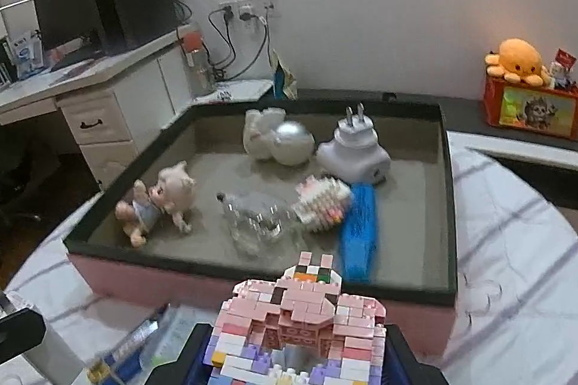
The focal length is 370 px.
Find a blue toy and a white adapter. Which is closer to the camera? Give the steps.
Blue toy: pixel (361, 230), depth ~ 26.3 cm
White adapter: pixel (355, 152), depth ~ 30.2 cm
Compare the depths: 26.3 < 30.2
Closer to the camera: blue toy
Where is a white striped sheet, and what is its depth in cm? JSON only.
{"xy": [510, 310], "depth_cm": 21.2}
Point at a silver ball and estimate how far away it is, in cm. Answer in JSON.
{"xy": [293, 143], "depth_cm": 33.5}
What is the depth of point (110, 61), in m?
1.012
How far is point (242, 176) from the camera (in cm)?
36.4
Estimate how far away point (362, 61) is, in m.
1.193
